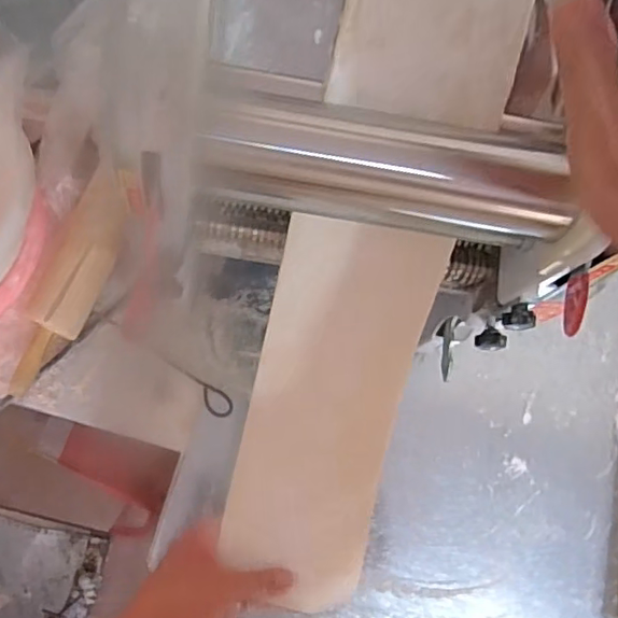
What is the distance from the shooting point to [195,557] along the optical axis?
0.451 m

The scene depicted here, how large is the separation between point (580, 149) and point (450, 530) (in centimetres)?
49.1

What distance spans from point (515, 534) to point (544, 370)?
19.6 cm

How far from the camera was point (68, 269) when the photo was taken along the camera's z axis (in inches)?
24.85

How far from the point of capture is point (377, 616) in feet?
2.075

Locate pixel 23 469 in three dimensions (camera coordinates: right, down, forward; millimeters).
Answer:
(-545, 310, 1064)

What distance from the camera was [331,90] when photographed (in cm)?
41.9

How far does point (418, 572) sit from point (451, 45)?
0.514m

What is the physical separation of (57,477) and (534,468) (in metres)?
0.825

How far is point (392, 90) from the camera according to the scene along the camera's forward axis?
1.381 feet

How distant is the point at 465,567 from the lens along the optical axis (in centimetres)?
66.8

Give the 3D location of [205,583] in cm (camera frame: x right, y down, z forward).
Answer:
(-8.1, 21.5, 43.5)

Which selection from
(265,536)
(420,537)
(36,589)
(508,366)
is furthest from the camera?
(36,589)

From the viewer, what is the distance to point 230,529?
1.556 feet

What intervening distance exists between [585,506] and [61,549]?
2.342 ft

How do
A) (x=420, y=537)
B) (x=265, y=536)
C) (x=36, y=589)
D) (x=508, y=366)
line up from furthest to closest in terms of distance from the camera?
(x=36, y=589) → (x=508, y=366) → (x=420, y=537) → (x=265, y=536)

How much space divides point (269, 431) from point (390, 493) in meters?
0.242

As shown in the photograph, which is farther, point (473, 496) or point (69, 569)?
point (69, 569)

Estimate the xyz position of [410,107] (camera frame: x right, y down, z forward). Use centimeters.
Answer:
(6.1, -12.1, 42.4)

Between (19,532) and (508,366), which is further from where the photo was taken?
(19,532)

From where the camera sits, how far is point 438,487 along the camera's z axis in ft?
2.256

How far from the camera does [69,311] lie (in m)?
0.625
